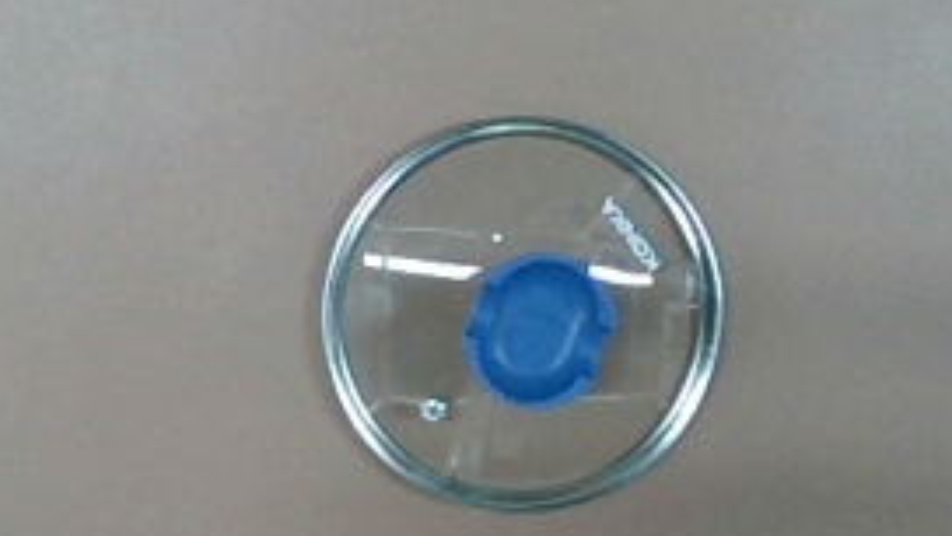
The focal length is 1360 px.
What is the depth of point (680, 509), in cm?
60.9
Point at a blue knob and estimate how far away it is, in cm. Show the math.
Location: (540, 327)
Opposite edges: (509, 401), (570, 260)
Apparent span = √((570 − 509)² + (401 − 260)²) = 154 px
True span ≈ 6.1 cm
Distance from the camera = focal length × true span / apparent span = 1360 × 6.1 / 154 = 53.9 cm
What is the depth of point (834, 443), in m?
0.61
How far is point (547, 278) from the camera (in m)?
0.54
